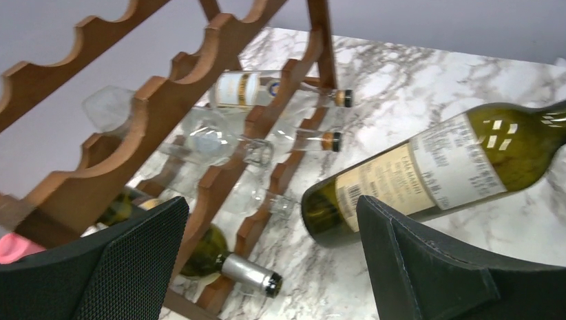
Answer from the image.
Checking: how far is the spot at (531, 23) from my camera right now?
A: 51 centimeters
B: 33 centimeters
A
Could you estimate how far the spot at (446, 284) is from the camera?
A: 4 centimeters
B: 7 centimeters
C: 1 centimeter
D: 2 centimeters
B
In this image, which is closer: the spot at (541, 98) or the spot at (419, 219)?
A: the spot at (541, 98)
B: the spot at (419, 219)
B
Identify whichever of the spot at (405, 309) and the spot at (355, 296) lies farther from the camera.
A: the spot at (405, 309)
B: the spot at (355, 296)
B
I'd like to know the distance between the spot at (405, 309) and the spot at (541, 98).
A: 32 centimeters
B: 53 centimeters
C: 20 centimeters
B
